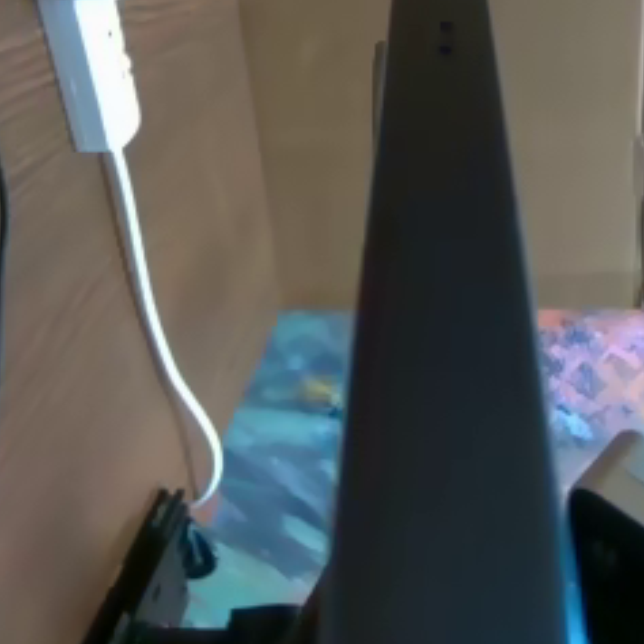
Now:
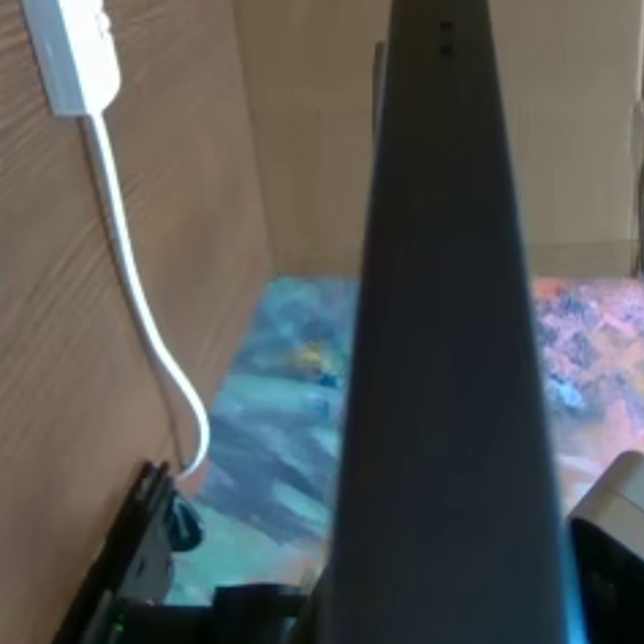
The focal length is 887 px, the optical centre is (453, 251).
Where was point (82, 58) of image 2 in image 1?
[105, 97]
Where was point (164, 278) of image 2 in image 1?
[179, 310]
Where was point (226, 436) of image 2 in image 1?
[238, 469]
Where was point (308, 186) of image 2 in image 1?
[317, 221]
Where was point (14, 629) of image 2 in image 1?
out of view
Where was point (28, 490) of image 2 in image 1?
[50, 513]
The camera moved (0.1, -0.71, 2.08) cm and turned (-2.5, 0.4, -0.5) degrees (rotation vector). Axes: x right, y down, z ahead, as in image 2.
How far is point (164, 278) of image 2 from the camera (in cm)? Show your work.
In image 1: (179, 310)
Lens distortion: small
Without the rotation = (179, 310) rotated by (2.5, -0.4, 0.5) degrees = (172, 269)
Parallax in y = 269 - 278 = -9 px, too small to triangulate
Depth ≈ 73.2 cm
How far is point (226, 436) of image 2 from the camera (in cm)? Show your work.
In image 1: (238, 469)
Lens distortion: small
Without the rotation = (238, 469) rotated by (2.5, -0.4, 0.5) degrees = (232, 427)
Parallax in y = 427 - 436 = -9 px, too small to triangulate
Depth ≈ 116.7 cm
